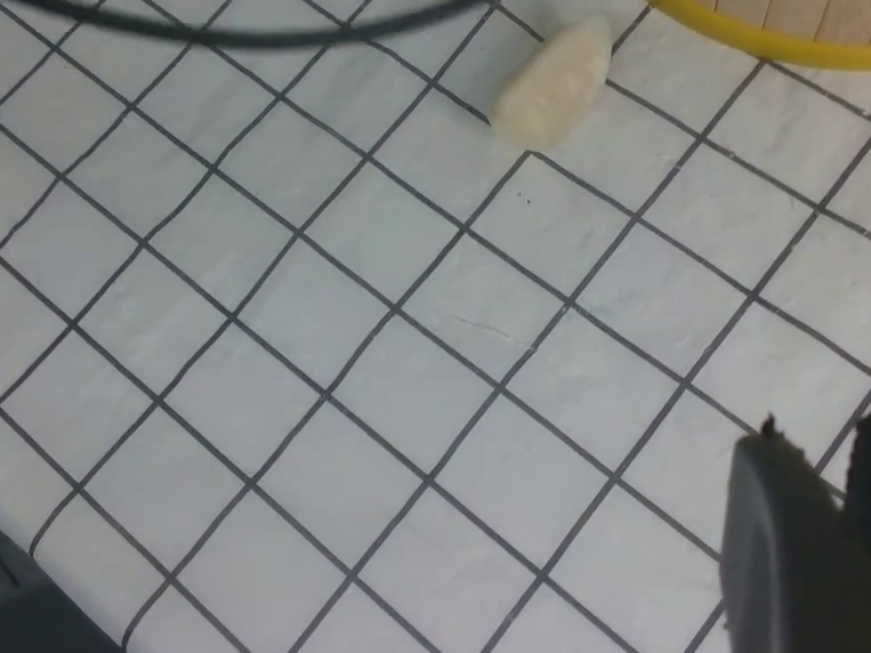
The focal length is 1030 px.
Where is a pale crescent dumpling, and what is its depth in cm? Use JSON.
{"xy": [553, 89], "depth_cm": 39.0}
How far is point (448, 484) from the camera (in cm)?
35.4
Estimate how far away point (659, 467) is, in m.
0.345
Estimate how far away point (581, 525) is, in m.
0.342
